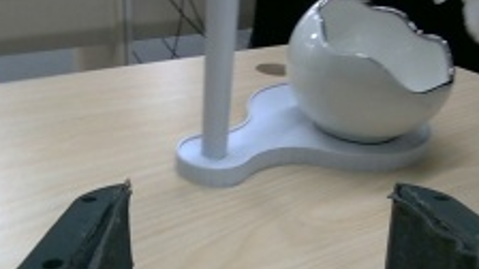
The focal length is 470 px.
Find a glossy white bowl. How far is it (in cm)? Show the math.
Location: (371, 69)
Edges: (289, 47), (446, 99)
Span in pixels = sqrt((446 - 289)**2 + (99 - 47)**2) = 165 px
Actual span ~ 12.6 cm
Distance = focal length * actual span / span in pixels = 470 * 12.6 / 165 = 35.9 cm
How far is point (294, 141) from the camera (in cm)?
37.6
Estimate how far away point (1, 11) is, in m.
1.450
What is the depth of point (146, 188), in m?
0.329
